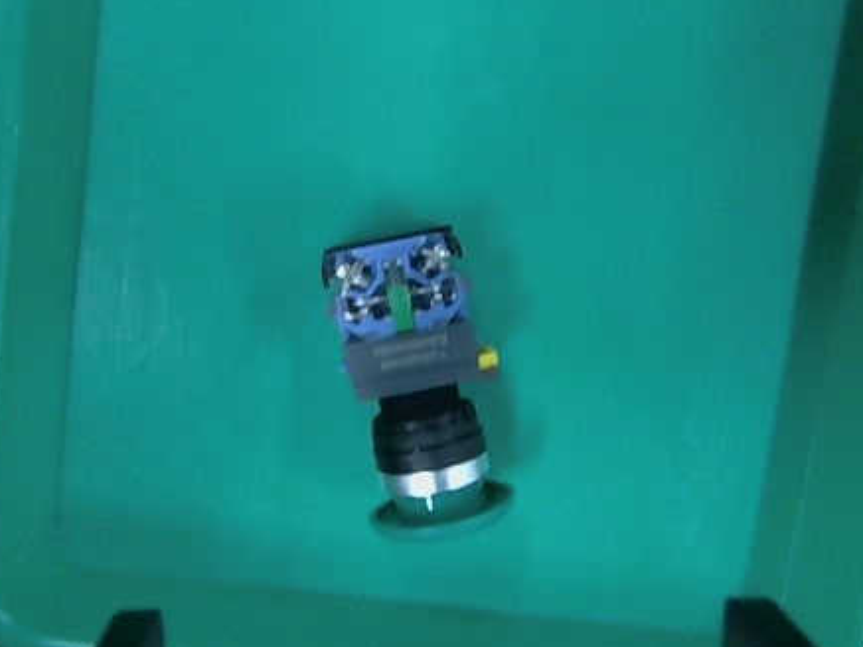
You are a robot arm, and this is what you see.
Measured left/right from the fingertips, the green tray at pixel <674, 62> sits 6.9 centimetres right.
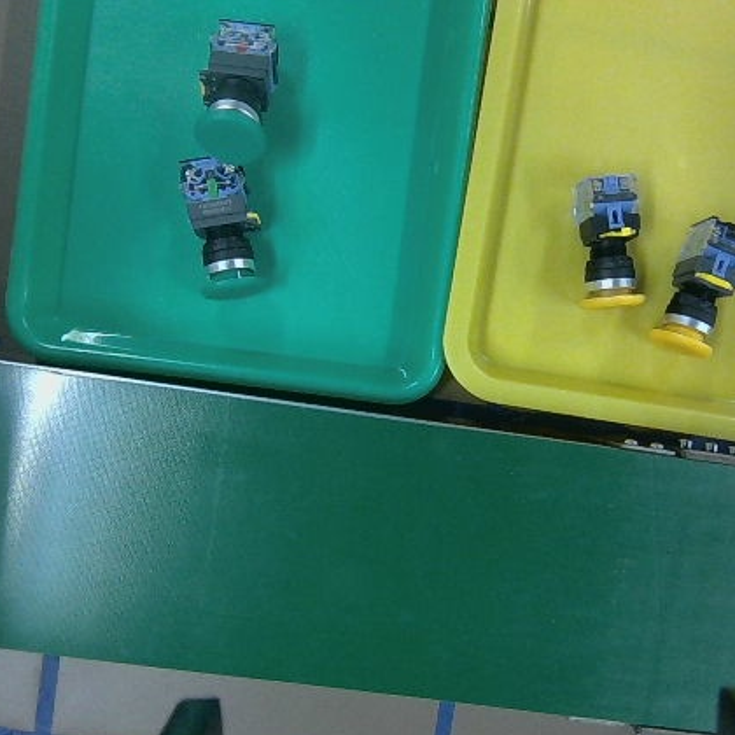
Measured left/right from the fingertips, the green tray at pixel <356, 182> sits 4.2 centimetres left.
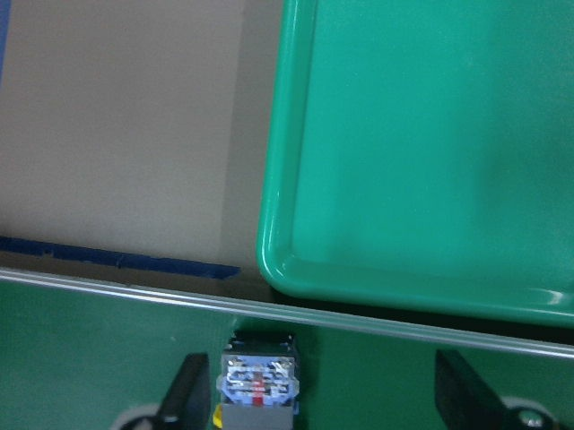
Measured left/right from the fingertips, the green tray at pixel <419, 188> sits 7.5 centimetres right.
